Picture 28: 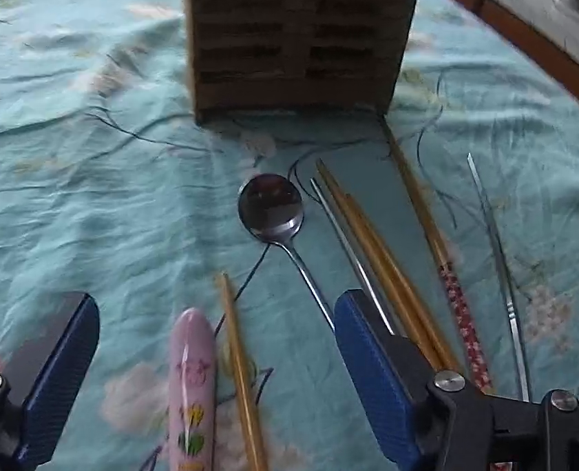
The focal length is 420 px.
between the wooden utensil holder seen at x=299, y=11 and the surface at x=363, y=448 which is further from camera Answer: the wooden utensil holder seen at x=299, y=11
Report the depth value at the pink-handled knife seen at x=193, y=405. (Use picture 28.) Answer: 0.171 m
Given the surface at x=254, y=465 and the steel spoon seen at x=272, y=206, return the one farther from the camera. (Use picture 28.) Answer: the steel spoon seen at x=272, y=206
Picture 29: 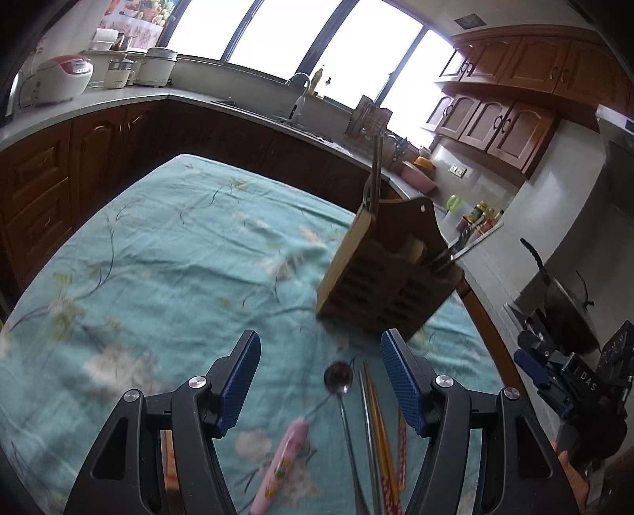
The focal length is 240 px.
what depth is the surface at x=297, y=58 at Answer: 1.330 m
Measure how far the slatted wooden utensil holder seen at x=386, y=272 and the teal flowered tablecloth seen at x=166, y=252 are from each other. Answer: 0.288 m
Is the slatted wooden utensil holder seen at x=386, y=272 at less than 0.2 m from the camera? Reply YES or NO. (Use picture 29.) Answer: NO
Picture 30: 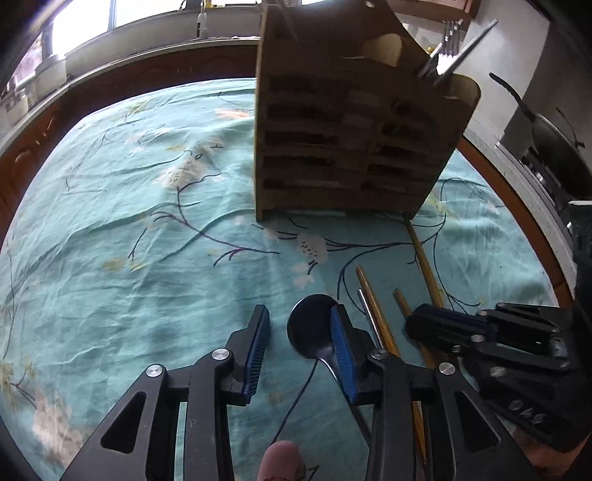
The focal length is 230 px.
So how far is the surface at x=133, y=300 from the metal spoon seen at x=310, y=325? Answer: 0.120 m
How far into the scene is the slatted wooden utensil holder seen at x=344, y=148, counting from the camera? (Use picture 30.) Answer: 0.142 m
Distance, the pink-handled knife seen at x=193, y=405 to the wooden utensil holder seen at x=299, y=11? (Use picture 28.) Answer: 0.237 m
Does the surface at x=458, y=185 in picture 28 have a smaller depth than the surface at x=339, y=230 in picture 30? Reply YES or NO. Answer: NO
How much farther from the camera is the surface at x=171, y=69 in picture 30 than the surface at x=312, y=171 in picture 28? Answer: 0.372 m
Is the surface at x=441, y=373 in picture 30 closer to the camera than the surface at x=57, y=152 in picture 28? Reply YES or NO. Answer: YES
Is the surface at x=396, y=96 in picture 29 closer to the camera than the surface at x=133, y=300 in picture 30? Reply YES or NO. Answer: NO
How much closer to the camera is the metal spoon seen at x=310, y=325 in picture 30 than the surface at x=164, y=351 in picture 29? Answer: 0.064 m
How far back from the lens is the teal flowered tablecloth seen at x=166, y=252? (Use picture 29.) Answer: 0.287 m
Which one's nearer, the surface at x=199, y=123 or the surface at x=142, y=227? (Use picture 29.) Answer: the surface at x=142, y=227
